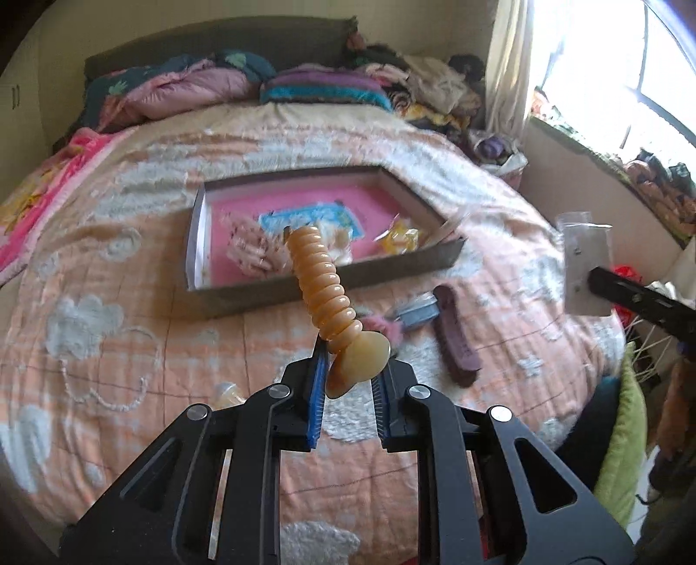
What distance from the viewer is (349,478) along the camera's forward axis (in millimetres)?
154

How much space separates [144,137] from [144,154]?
32.8 cm

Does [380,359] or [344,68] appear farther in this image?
[344,68]

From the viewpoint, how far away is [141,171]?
1.409ft

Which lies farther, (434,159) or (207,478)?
(434,159)

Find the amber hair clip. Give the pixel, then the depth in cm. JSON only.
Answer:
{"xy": [324, 287], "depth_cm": 10.9}

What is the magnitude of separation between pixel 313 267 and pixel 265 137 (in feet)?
2.015

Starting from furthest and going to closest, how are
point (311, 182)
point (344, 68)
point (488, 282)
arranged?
point (344, 68), point (311, 182), point (488, 282)

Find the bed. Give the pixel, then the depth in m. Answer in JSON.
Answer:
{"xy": [130, 304], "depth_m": 0.214}

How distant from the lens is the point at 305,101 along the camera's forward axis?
100.4 cm

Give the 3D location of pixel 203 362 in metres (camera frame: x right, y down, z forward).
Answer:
(-0.121, 0.072, 0.195)

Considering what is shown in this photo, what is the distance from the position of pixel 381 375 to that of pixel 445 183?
0.521 metres

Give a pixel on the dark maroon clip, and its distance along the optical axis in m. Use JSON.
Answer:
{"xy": [456, 334], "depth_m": 0.247}

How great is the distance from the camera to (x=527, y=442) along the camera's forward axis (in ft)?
0.166

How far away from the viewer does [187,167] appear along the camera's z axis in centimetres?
44.0

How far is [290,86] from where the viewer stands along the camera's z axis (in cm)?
95.0

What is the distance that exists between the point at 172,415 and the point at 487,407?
271 millimetres

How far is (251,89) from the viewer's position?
3.275 ft

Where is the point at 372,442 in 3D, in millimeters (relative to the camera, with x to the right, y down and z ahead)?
(19, 126, 175)

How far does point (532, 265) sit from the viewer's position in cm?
35.4
